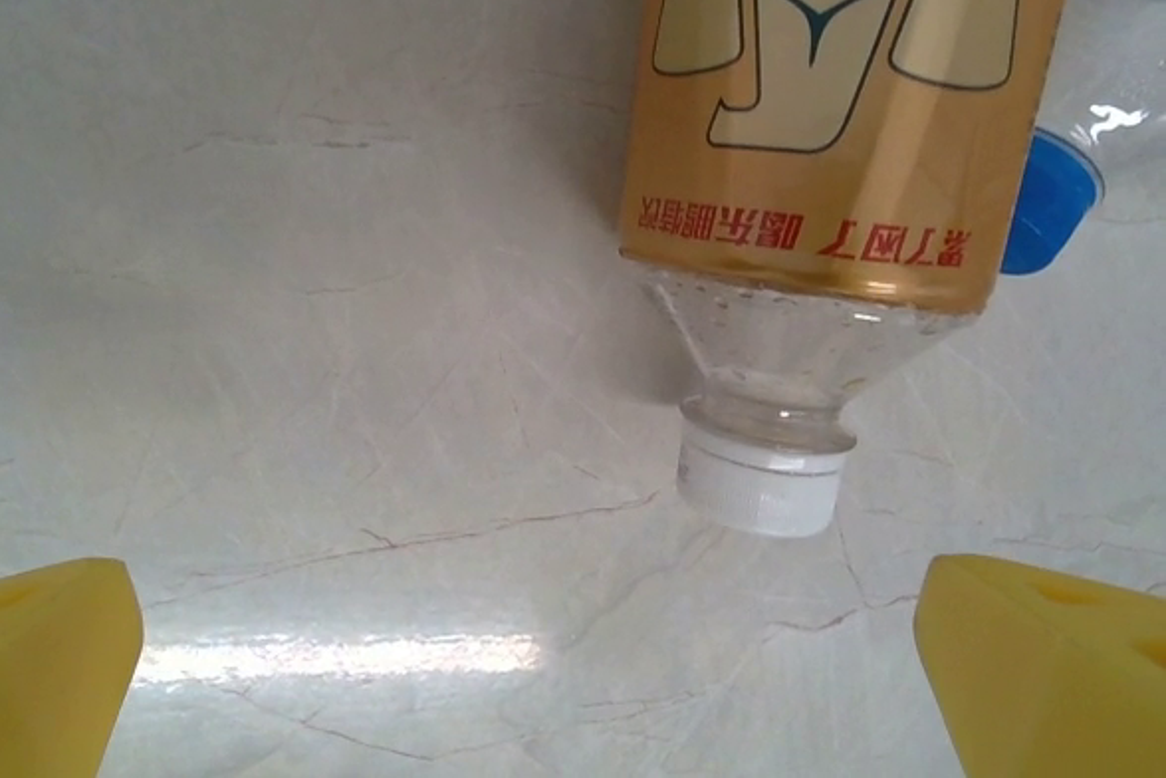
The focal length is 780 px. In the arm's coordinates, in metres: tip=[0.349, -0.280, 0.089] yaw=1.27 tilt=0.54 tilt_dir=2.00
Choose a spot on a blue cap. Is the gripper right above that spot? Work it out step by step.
Blue cap: at (1061, 181)
Going straight down, the gripper lands at: (385, 449)
Offset right in the picture: about 0.122 m
Offset up in the picture: about 0.052 m
Picture right, in the arm's axes = (cos(yaw), sin(yaw)) = (cos(1.27), sin(1.27)) = (0.296, 0.955)
Picture up, in the arm's axes = (-sin(yaw), cos(yaw)) = (-0.955, 0.296)
Move = offset right * picture right + offset up * picture up = 0.122 * (0.296, 0.955) + 0.052 * (-0.955, 0.296) = (-0.014, 0.132) m
Goal = tip + move = (0.349, -0.280) + (-0.014, 0.132) = (0.335, -0.148) m
Distance to move = sqrt((-0.014)^2 + 0.132^2) = 0.133 m
Lined up (within 0.02 m)? 0.133 >= 0.02, so no
